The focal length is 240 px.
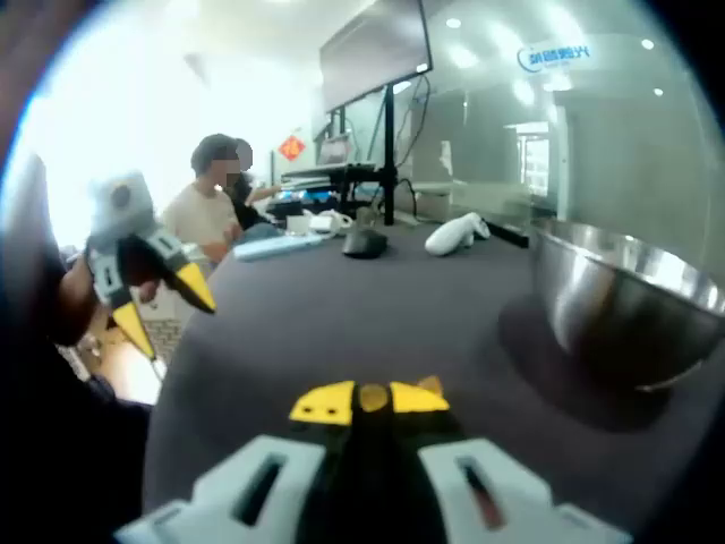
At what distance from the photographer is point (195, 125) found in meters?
2.289

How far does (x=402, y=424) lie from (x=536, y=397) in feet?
0.321

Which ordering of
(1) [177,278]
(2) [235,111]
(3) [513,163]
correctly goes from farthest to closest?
(2) [235,111] → (3) [513,163] → (1) [177,278]

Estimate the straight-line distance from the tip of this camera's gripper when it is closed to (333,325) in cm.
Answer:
7.9

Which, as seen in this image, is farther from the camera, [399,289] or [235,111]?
[235,111]

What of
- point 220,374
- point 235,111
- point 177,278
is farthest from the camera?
point 235,111

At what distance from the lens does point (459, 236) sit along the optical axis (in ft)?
1.254

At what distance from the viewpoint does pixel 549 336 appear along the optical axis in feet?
0.528

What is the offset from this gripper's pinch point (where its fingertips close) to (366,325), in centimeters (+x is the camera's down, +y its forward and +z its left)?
(-1.3, 6.7, 1.6)

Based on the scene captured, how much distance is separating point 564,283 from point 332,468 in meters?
0.127

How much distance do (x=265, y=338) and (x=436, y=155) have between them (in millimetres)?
939

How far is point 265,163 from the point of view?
332.7cm

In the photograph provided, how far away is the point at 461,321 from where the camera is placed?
0.196 meters

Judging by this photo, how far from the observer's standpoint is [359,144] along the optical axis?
3.741 ft

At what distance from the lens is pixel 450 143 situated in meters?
0.775

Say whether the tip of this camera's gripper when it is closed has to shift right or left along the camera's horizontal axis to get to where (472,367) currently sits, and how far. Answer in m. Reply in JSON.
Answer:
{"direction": "right", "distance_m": 0.057}

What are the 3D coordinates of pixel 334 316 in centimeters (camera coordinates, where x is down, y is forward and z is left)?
(3.8, 20.7, 3.3)

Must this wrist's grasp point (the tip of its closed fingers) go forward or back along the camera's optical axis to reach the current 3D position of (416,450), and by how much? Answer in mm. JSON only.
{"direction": "back", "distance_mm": 68}

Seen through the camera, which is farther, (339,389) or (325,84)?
(325,84)

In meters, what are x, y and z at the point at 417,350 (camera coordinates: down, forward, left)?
(0.055, 0.162, -0.033)

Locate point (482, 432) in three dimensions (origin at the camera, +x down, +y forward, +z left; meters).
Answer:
(0.082, 0.094, -0.057)

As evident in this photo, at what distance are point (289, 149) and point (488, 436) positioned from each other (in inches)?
161.76

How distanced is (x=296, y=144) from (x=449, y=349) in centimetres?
401.8

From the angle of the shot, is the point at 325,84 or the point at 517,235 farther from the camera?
the point at 325,84

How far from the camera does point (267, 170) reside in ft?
11.130

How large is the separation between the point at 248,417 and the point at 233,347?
7.2cm

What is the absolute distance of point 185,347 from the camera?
0.149m
